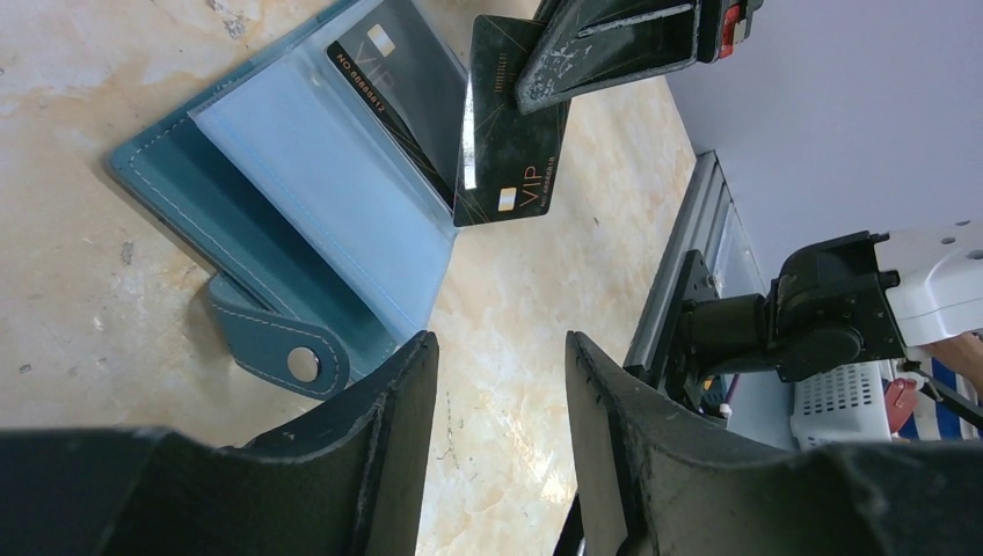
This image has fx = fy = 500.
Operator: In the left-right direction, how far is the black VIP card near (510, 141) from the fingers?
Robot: 5 mm right
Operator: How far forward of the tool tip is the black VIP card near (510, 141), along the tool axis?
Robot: 102 mm
